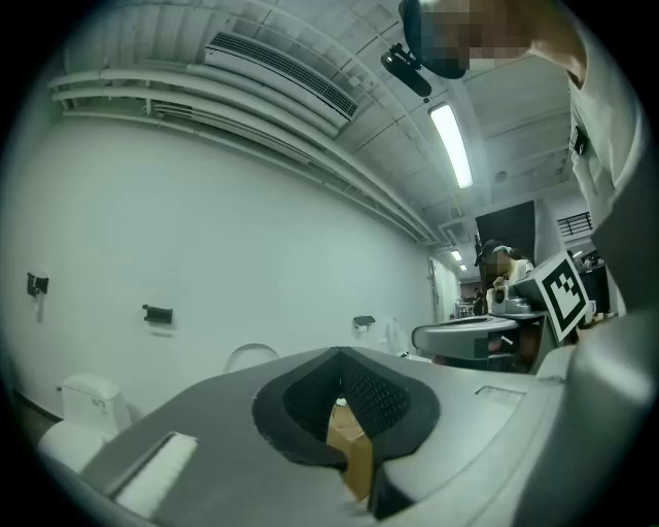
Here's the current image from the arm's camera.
[request] As seen in the photo, which lies farther from the camera: the point at column 450, row 249 or the point at column 309, row 236?
[reply] the point at column 450, row 249
[request] Guess how far the point at column 298, row 138 is from the lens. (Unit: meters)
[reply] 1.12 m
[request] Find the depth of the point at column 399, row 324. (Unit: meters)
[reply] 1.95 m
[request] How far off is the point at column 304, row 206 from whoever took this picture (meters)?
[reply] 1.47 m
[request] What's the depth of the point at column 340, row 322 in this frame (meters)?
[reply] 1.45 m
[request] So how far away from us is the point at column 204, row 219 in this picture (meters)?
[reply] 0.88 m
